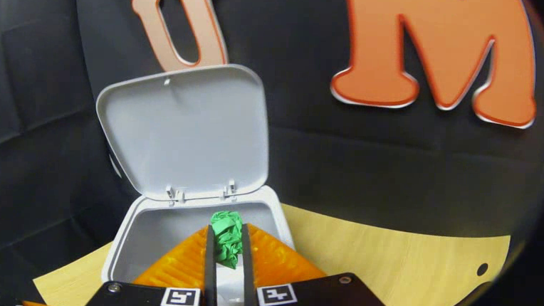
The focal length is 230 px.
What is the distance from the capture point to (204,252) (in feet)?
0.335

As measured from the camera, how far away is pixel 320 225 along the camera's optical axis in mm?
478

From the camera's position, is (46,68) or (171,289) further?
(46,68)

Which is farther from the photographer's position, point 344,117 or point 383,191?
point 383,191

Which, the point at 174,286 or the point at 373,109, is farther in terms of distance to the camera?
the point at 373,109

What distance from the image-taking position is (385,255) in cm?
43.5

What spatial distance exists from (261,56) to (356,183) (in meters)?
0.280

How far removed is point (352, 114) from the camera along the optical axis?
30.9cm

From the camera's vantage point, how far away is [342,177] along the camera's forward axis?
375 mm

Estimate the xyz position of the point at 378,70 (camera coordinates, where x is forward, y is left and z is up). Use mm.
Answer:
(268, -151, 118)

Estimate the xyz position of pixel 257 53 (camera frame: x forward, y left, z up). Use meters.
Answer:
(0.260, 0.013, 0.139)

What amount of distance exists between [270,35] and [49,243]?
872mm

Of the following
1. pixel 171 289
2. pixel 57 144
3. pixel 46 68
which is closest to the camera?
pixel 171 289

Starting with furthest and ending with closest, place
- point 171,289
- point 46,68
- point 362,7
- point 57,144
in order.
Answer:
point 57,144 → point 46,68 → point 362,7 → point 171,289

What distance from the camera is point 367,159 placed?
351 millimetres

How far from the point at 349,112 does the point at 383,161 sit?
12.0cm

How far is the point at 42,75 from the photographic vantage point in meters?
0.282

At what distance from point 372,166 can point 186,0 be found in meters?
0.391

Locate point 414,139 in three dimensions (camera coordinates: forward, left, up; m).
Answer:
(0.321, -0.237, 0.016)

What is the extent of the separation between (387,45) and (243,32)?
0.633 ft

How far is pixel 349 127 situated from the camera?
318 millimetres

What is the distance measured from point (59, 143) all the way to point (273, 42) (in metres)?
0.551

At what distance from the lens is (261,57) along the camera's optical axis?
0.263 meters
